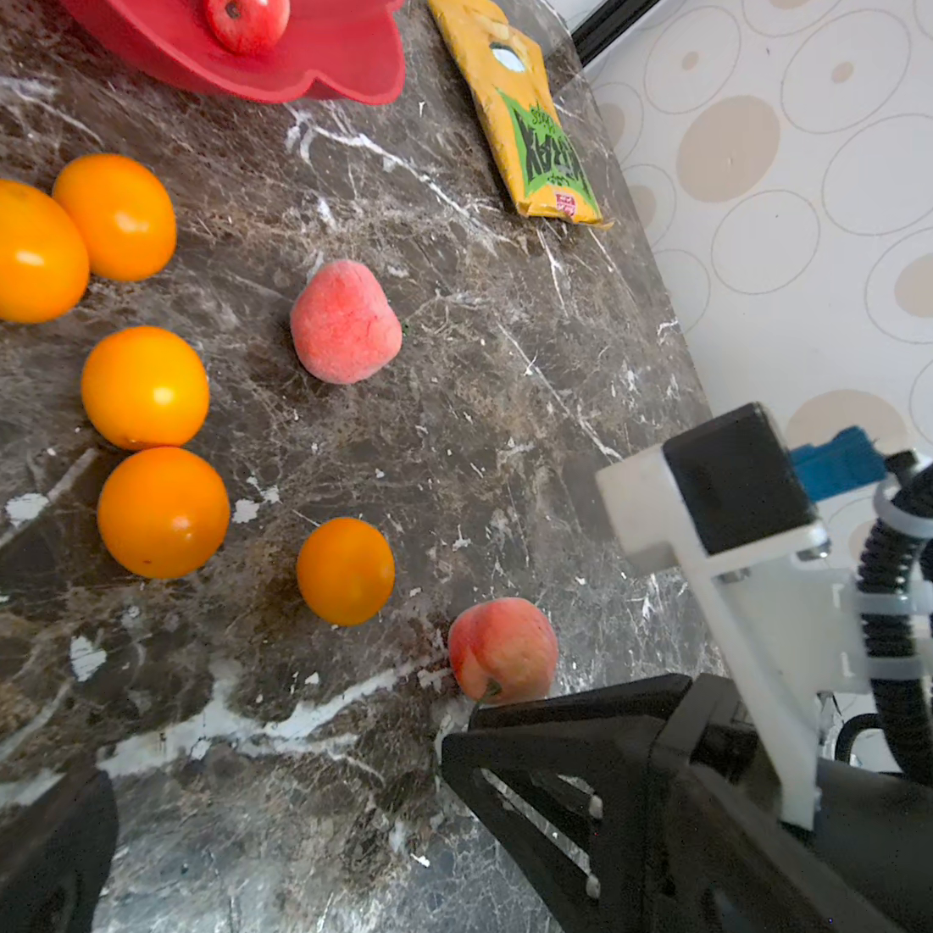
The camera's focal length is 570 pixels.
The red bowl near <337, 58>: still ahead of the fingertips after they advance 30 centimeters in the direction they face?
No.
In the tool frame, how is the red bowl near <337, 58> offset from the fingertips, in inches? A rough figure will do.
left: 1; up: 5; forward: 9
